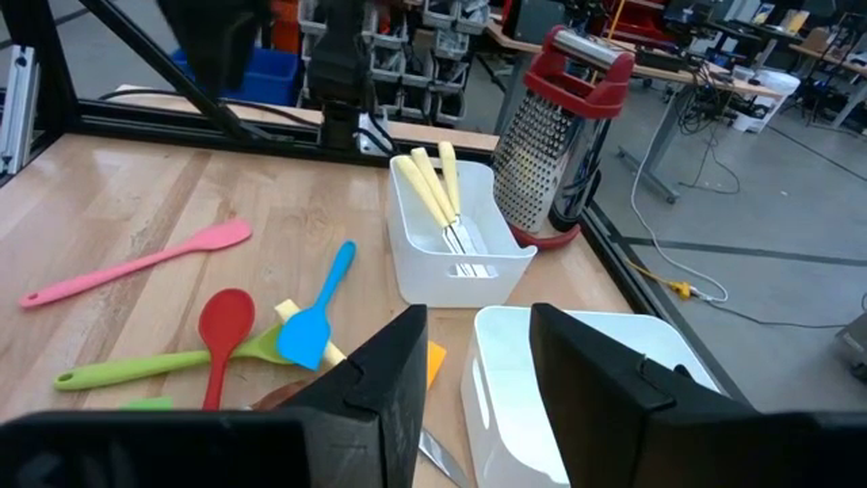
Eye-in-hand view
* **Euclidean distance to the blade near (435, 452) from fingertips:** 27.2 centimetres
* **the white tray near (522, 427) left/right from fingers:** 6.4 centimetres right
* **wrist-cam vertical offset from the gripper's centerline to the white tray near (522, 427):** 22.3 centimetres down
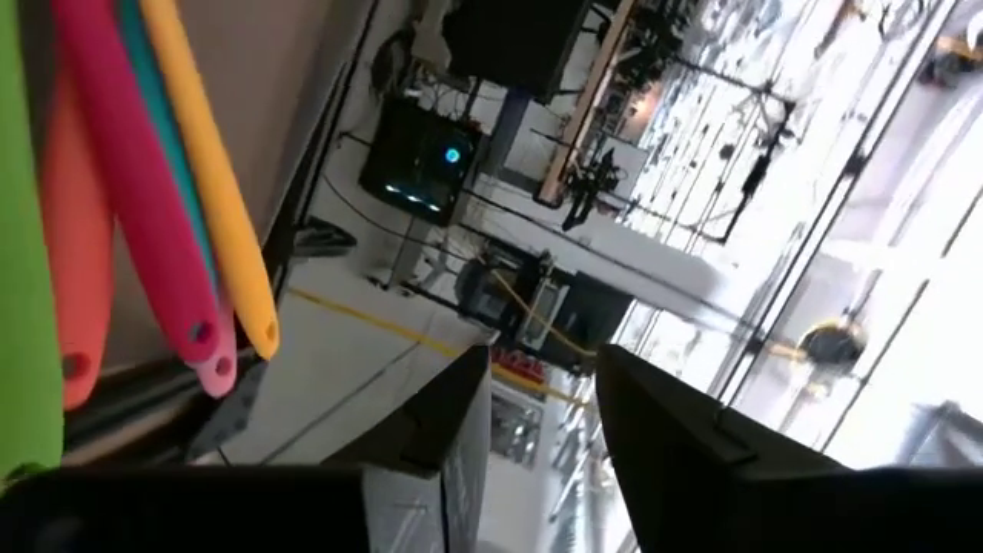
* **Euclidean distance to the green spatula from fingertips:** 11.6 centimetres
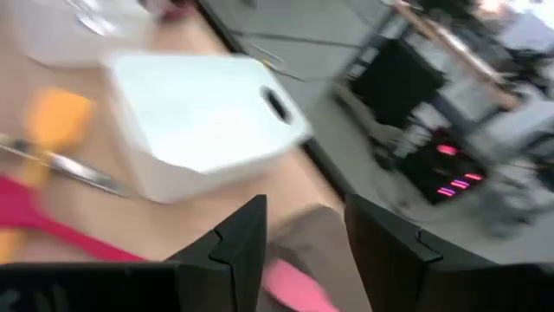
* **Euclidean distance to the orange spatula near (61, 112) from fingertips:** 28.2 centimetres
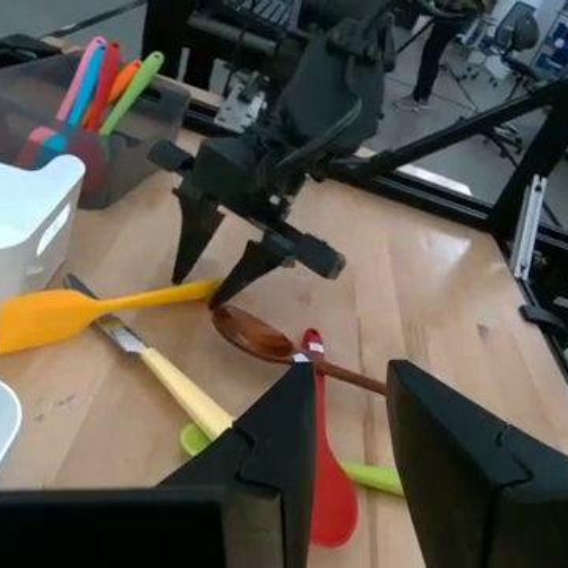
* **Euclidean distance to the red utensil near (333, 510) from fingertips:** 20.6 centimetres
